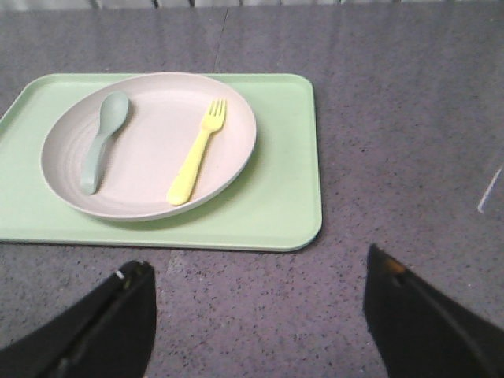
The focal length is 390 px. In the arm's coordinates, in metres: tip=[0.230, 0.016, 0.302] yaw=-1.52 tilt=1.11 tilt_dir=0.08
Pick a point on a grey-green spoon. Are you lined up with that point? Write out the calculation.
Grey-green spoon: at (114, 106)
Going straight down, the gripper lands: below the image
Offset right in the image ≈ -0.182 m
Offset up in the image ≈ 0.338 m
Image right, in the arm's axes = (cos(yaw), sin(yaw)) = (cos(-1.52), sin(-1.52)) = (0.051, -0.999)
Image up, in the arm's axes = (-sin(yaw), cos(yaw)) = (0.999, 0.051)
Move = offset right × image right + offset up × image up = -0.182 × (0.051, -0.999) + 0.338 × (0.999, 0.051) = (0.328, 0.199) m
Goal = tip + move = (0.230, 0.016) + (0.328, 0.199) = (0.558, 0.215) m
Distance to move = √(0.328² + 0.199²) = 0.384 m
Lined up (within 0.02 m)? 0.384 ≥ 0.02, so no
